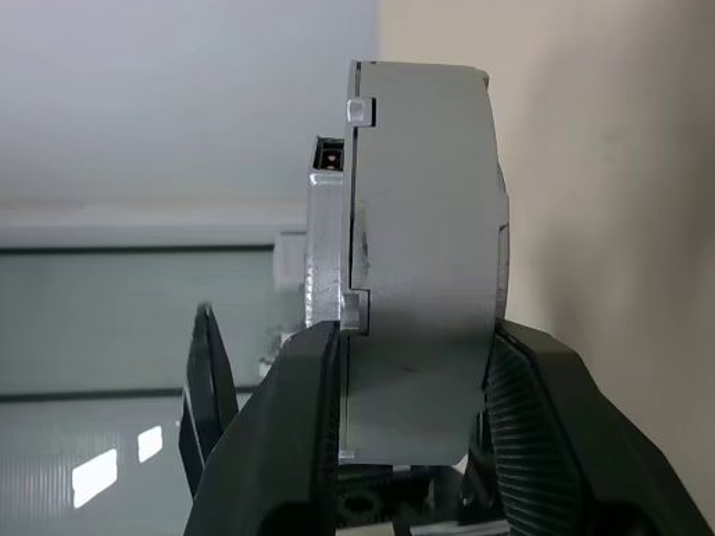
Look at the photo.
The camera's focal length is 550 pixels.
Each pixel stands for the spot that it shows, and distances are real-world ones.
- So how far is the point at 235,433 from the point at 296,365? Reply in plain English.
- Around 1.3 centimeters.
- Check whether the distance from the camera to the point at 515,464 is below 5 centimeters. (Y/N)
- N.
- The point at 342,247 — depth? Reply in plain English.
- 8.9 centimeters or so.
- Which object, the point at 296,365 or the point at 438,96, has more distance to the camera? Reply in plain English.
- the point at 438,96
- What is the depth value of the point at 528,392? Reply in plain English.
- Roughly 7.6 centimeters from the viewpoint.
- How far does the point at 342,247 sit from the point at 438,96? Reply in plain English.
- About 3.6 centimeters.
